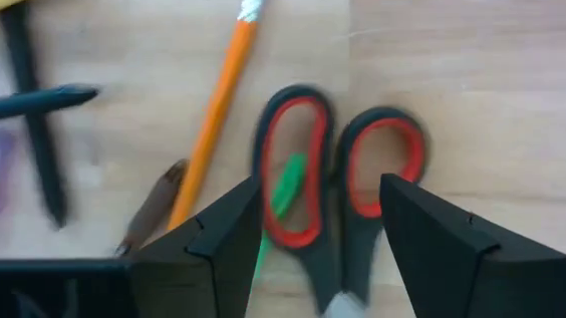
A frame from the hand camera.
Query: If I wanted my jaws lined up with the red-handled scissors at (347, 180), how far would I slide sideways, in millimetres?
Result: right: 11 mm
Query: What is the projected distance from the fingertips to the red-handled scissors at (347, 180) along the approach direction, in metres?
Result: 0.035 m
